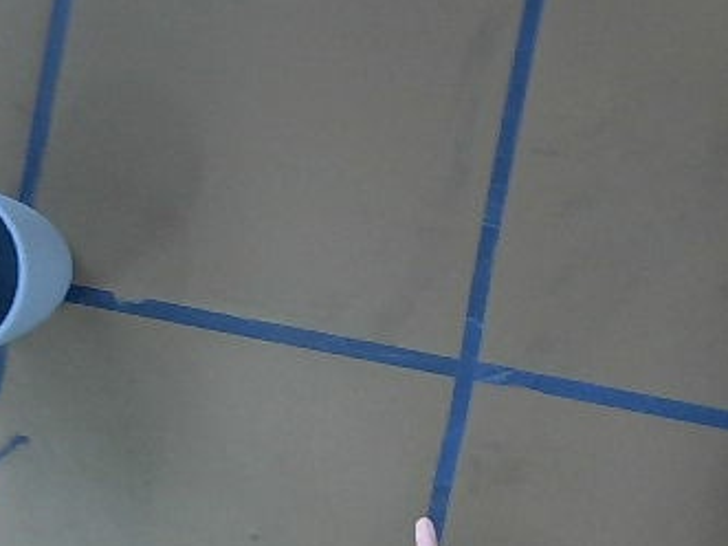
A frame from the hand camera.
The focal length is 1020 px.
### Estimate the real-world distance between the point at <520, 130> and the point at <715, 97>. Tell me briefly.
Around 10.2 centimeters.

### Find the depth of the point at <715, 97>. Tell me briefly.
Close to 53.1 centimeters.

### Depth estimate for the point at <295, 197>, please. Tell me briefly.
Around 54.1 centimeters.

